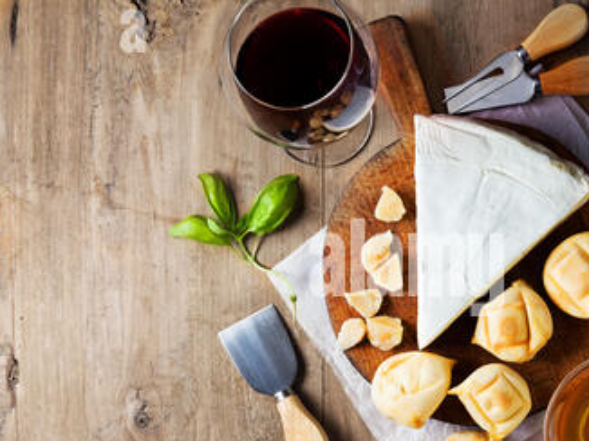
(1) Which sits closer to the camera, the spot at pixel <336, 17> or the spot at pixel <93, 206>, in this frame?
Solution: The spot at pixel <336, 17>.
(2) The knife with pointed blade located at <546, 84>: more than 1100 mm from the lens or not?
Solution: No.
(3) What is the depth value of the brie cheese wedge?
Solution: Approximately 716 mm.
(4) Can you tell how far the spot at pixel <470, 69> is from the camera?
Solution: Approximately 773 mm.
